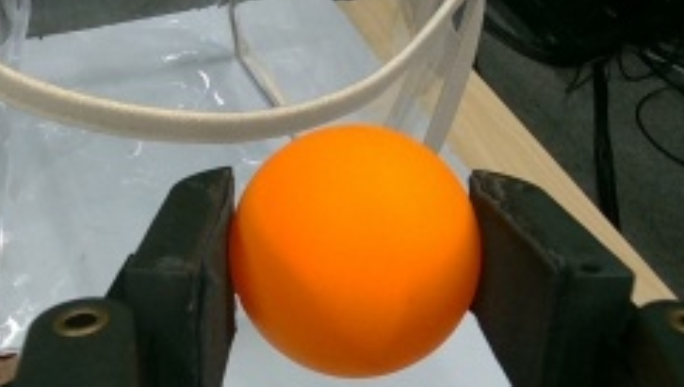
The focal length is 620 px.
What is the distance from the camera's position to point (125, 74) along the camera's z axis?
434 millimetres

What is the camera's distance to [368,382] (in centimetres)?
34.4

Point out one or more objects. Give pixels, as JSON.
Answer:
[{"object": "orange ball", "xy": [354, 249]}, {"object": "cream fabric band", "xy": [171, 120]}]

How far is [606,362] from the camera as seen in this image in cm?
7.4

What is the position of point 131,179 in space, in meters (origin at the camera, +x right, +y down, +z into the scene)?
(-0.135, -0.009, 0.384)

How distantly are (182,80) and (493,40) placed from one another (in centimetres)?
135.2

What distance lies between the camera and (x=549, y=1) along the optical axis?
1.618 m

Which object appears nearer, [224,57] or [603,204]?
[224,57]

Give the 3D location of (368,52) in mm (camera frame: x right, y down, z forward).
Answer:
(22, -118, 516)

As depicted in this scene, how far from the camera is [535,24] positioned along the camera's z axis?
1653mm

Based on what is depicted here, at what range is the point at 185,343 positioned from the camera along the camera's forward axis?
70 millimetres

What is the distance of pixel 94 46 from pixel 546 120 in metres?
1.271

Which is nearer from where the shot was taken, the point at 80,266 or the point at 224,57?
the point at 80,266

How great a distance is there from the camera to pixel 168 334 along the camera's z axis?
7.0 centimetres

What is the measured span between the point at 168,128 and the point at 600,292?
110 millimetres

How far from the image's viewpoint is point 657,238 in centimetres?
136.6

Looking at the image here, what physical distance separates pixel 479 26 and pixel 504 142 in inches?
10.74

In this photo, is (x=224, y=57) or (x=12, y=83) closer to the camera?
(x=12, y=83)
